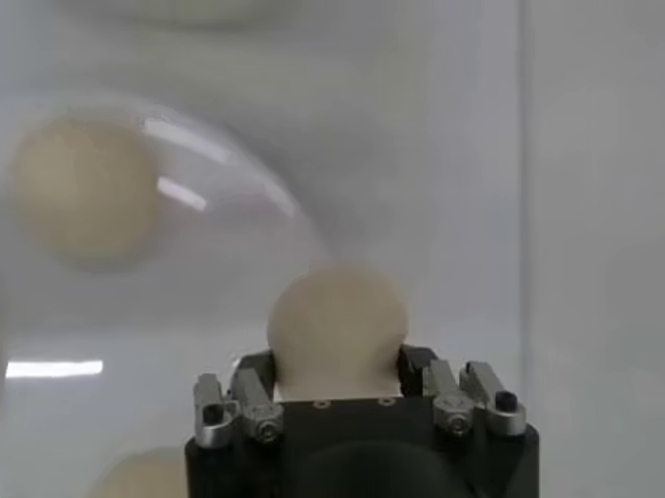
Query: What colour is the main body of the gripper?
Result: Black
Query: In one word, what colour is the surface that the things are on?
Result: White
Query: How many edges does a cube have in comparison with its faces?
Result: A cube has twelve edges, which is twice its six faces.
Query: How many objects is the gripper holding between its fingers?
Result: One
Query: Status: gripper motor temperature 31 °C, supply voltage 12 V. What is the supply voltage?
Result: 12 V
Query: Camera-to-spot at (217, 242) range?
Result: 29.9 cm
